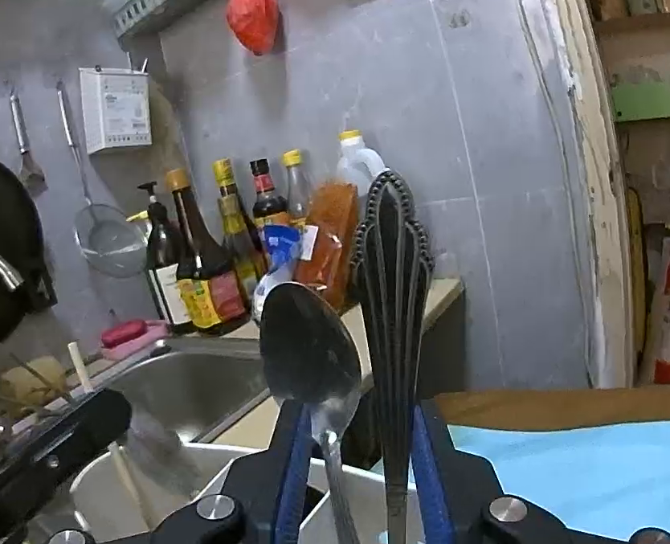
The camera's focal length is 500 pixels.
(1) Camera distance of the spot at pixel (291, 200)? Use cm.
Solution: Approx. 85.3 centimetres
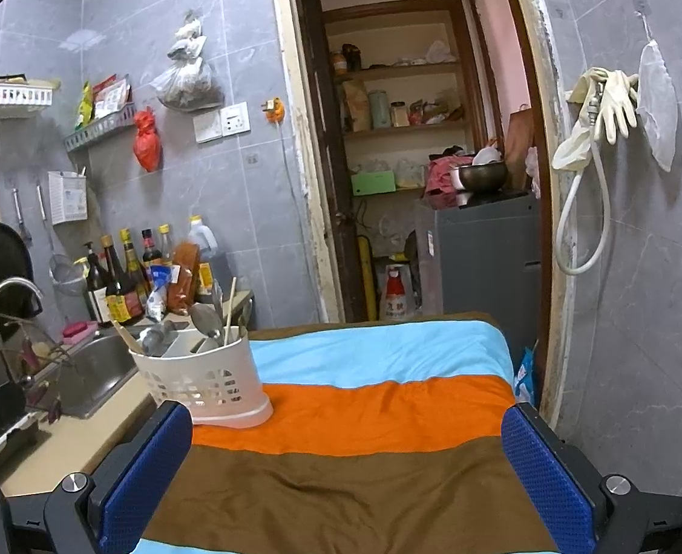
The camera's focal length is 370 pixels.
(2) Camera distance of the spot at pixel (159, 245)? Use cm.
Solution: Approx. 109.6 centimetres
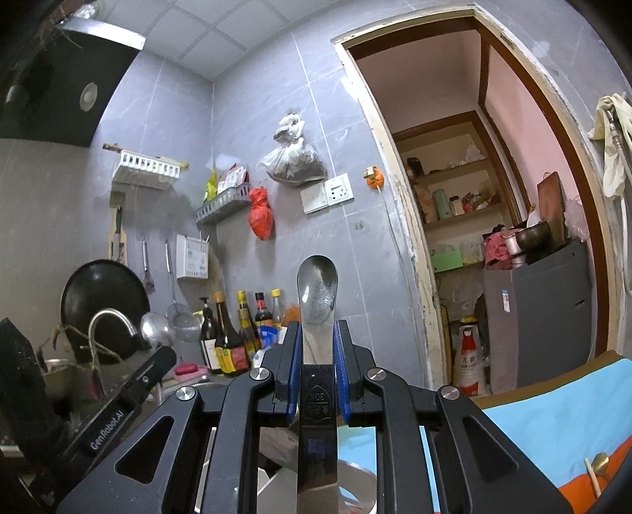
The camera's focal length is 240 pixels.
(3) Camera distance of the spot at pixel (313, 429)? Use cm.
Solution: Approx. 7.9 centimetres
